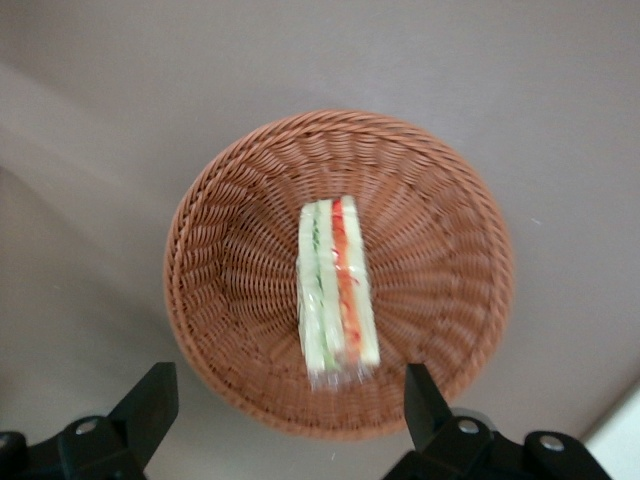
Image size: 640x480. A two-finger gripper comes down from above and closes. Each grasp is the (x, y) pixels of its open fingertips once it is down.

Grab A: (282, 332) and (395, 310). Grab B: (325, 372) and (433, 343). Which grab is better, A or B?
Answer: A

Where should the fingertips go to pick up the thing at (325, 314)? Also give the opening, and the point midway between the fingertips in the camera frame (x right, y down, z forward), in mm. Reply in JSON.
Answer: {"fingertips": [[285, 317], [393, 314]], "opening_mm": 79, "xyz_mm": [12, 52, 285]}

